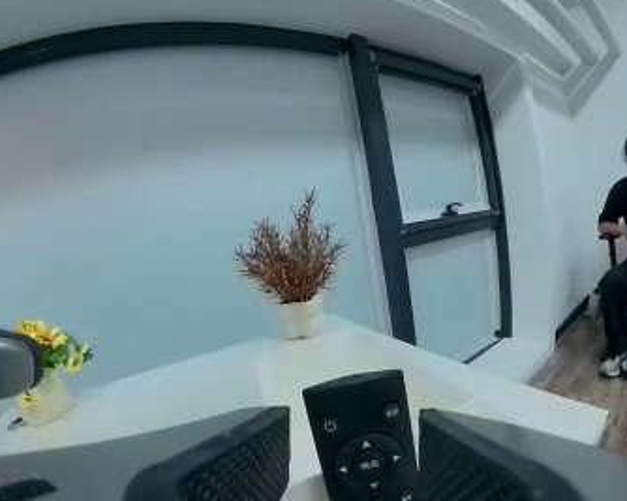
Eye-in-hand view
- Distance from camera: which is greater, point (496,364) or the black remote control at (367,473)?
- Point (496,364).
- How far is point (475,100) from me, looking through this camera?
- 147.2 centimeters.
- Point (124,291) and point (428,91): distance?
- 166.1 centimeters.
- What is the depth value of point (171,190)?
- 90.5 centimeters.
